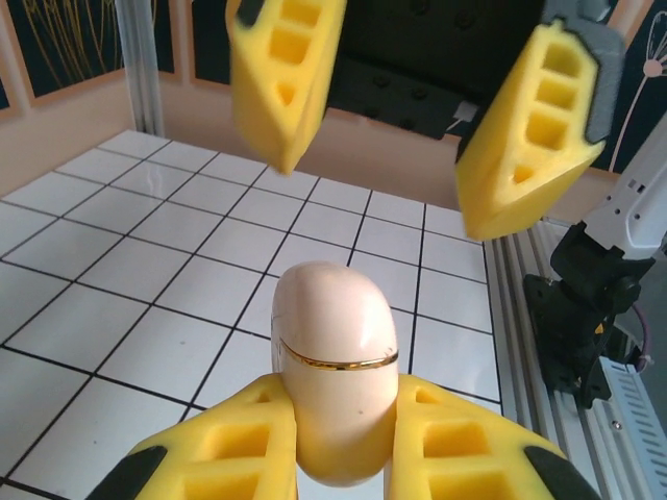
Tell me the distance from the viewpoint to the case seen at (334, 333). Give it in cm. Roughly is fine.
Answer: 7 cm
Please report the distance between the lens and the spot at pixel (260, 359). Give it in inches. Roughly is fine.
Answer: 17 in
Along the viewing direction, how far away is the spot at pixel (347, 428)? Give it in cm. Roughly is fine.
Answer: 7 cm
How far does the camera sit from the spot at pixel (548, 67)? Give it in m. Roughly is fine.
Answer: 0.12 m
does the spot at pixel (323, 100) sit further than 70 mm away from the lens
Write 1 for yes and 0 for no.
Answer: 1
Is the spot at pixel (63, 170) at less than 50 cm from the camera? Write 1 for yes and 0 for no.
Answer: 0
